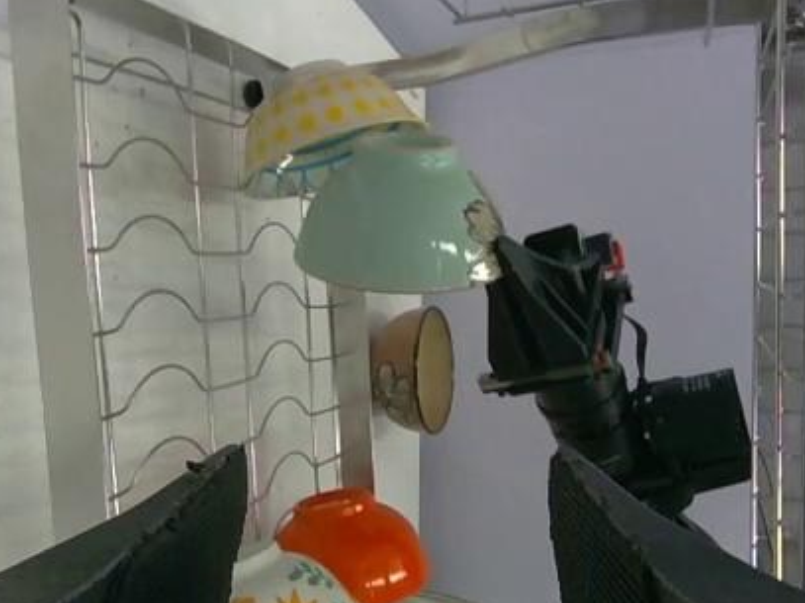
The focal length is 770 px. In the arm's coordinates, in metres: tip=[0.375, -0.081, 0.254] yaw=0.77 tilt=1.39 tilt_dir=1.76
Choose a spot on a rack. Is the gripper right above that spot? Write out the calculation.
Rack: pixel (44, 182)
Spot straight below the gripper: left of the picture
Error right in the picture ≈ 0.087 m
Error up in the picture ≈ 0.112 m
Picture right, in the arm's axes = (cos(yaw), sin(yaw)) = (cos(0.77), sin(0.77)) = (0.718, 0.696)
Picture up, in the arm's axes = (-sin(yaw), cos(yaw)) = (-0.696, 0.718)
Move = error right × picture right + error up × picture up = 0.087 × (0.718, 0.696) + 0.112 × (-0.696, 0.718) = (-0.015, 0.141) m
Goal = tip + move = (0.375, -0.081) + (-0.015, 0.141) = (0.360, 0.060) m
Length of the move = √((-0.015)² + 0.141²) = 0.142 m
Lined up (within 0.02 m)? 0.142 ≥ 0.02, so no
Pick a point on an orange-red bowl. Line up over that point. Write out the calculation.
Orange-red bowl: pixel (357, 546)
Spot straight below the gripper: left of the picture
Error right in the picture ≈ 0.309 m
Error up in the picture ≈ -0.048 m
Picture right, in the arm's axes = (cos(yaw), sin(yaw)) = (cos(0.77), sin(0.77)) = (0.718, 0.696)
Picture up, in the arm's axes = (-sin(yaw), cos(yaw)) = (-0.696, 0.718)
Move = error right × picture right + error up × picture up = 0.309 × (0.718, 0.696) + (-0.048) × (-0.696, 0.718) = (0.255, 0.181) m
Goal = tip + move = (0.375, -0.081) + (0.255, 0.181) = (0.630, 0.100) m
Length of the move = √(0.255² + 0.181²) = 0.313 m
Lined up already (within 0.02 m)? 0.313 ≥ 0.02, so no
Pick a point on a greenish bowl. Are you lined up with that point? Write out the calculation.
Greenish bowl: pixel (396, 220)
Spot straight below the gripper: left of the picture
Error right in the picture ≈ 0.204 m
Error up in the picture ≈ 0.123 m
Picture right, in the arm's axes = (cos(yaw), sin(yaw)) = (cos(0.77), sin(0.77)) = (0.718, 0.696)
Picture up, in the arm's axes = (-sin(yaw), cos(yaw)) = (-0.696, 0.718)
Move = error right × picture right + error up × picture up = 0.204 × (0.718, 0.696) + 0.123 × (-0.696, 0.718) = (0.061, 0.230) m
Goal = tip + move = (0.375, -0.081) + (0.061, 0.230) = (0.436, 0.149) m
Length of the move = √(0.061² + 0.230²) = 0.238 m
Lined up (within 0.02 m)? 0.238 ≥ 0.02, so no
